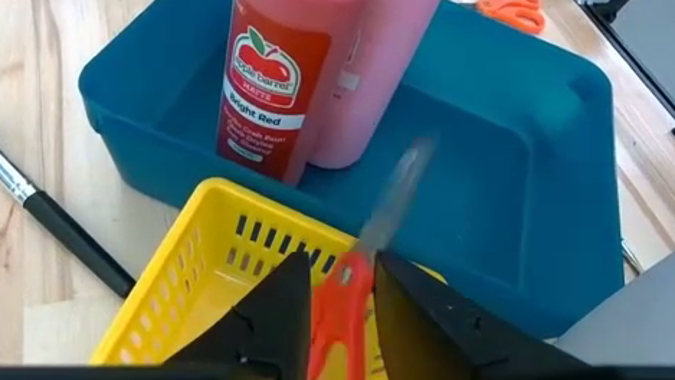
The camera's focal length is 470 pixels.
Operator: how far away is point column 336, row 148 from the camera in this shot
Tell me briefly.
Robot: 262mm or so.
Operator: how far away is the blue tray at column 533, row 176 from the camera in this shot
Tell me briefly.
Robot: 329mm or so.
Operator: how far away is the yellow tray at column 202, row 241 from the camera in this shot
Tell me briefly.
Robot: 199mm or so.
